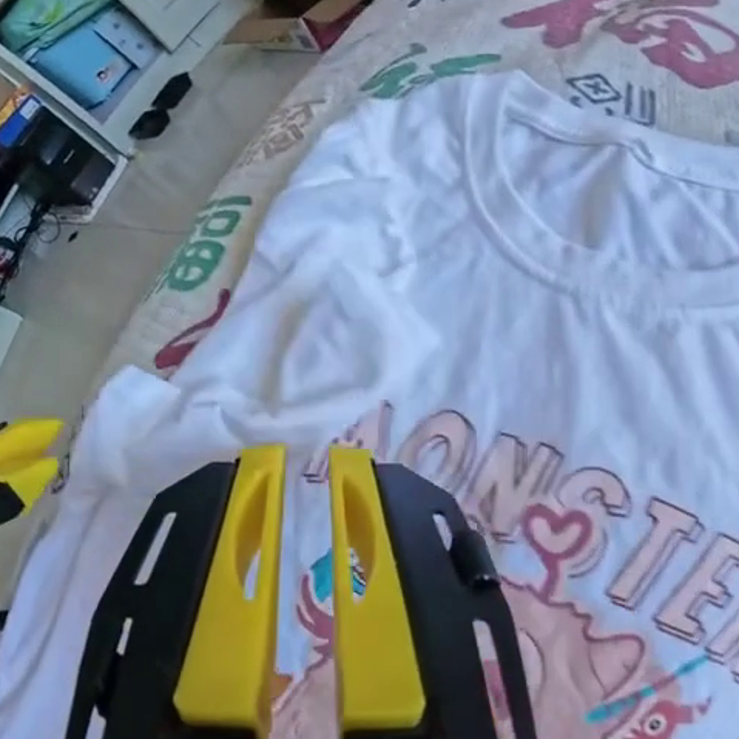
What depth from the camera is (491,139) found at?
0.224 m

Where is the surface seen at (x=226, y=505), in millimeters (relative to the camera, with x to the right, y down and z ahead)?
(-31, 29, 87)

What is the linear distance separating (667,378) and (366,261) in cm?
14.9

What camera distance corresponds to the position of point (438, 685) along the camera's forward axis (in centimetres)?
5.5

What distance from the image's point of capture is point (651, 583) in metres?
0.121

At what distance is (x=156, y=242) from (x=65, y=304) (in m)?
0.452

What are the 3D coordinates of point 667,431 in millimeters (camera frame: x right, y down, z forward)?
(114, 18, 145)

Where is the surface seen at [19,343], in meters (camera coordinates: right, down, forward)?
(-1.330, -0.167, 1.337)

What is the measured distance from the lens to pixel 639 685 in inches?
4.18

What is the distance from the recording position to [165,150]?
1.385 meters

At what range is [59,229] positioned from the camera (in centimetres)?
152.4

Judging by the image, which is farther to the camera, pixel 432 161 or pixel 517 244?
pixel 432 161

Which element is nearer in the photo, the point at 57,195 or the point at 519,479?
the point at 519,479

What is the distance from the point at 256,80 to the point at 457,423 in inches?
63.59

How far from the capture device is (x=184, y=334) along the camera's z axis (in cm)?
27.0

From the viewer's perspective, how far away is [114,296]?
1.158 meters

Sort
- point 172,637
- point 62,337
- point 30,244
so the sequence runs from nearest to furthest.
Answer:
point 172,637 → point 62,337 → point 30,244

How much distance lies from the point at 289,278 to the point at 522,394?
0.134m

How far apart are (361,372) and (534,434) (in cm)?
7.9

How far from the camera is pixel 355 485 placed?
0.098m

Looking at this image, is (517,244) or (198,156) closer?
(517,244)

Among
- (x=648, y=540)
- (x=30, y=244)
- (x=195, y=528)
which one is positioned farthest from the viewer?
(x=30, y=244)

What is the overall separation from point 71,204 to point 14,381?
2.499ft
